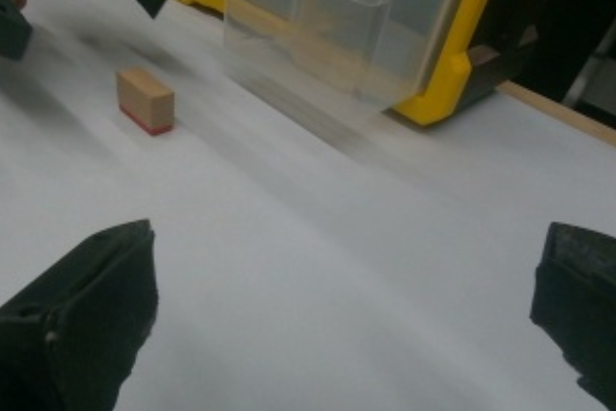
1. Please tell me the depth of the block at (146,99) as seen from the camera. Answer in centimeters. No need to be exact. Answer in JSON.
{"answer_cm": 24}
